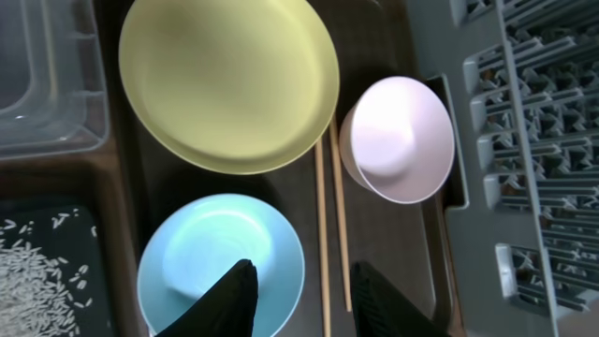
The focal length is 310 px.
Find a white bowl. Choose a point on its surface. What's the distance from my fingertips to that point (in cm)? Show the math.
Where the fingertips would meet: pixel (299, 276), depth ≈ 9.5 cm
White bowl: pixel (396, 137), depth ≈ 33.3 cm
Ahead = object depth - fingertip depth = 33.3 - 9.5 = 23.8 cm
Right of the fingertips ≈ 10.4 cm
Down from the fingertips ≈ -6.8 cm
Distance = sqrt(ahead^2 + right^2 + down^2) = sqrt(23.8^2 + 10.4^2 + (-6.8)^2) = 26.8 cm
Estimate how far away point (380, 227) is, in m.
0.323
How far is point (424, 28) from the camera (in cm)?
33.7
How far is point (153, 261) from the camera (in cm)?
22.2
